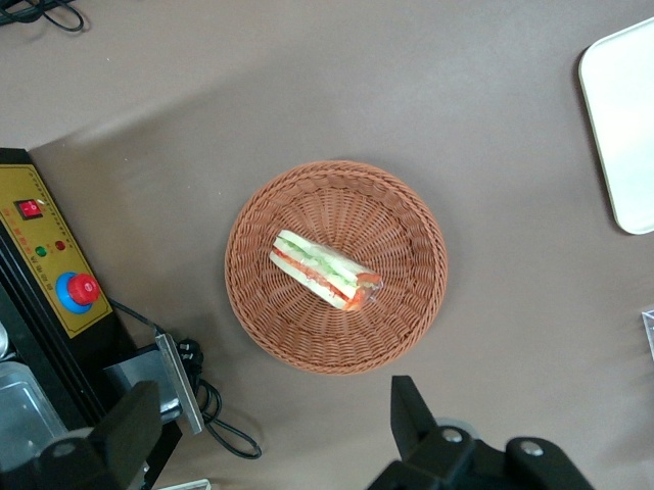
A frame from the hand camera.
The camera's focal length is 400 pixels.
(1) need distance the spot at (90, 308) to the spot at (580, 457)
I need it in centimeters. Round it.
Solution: Measured in 3D, the distance from the spot at (90, 308) to the spot at (580, 457) is 79cm.
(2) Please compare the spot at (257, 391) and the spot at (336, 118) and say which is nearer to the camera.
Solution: The nearer to the camera, of the spot at (257, 391) and the spot at (336, 118), is the spot at (336, 118).
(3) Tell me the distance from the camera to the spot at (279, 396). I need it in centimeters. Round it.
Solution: From the viewpoint of this photo, the spot at (279, 396) is 63cm away.
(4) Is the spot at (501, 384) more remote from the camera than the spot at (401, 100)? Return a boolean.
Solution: true
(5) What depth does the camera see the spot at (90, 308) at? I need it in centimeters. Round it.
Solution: From the lens, the spot at (90, 308) is about 56cm away.
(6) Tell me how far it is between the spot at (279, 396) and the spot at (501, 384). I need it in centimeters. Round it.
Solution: A string stretched from the spot at (279, 396) to the spot at (501, 384) would measure 35cm.
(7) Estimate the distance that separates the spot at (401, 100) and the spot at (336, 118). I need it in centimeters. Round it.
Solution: Measured in 3D, the distance from the spot at (401, 100) to the spot at (336, 118) is 9cm.
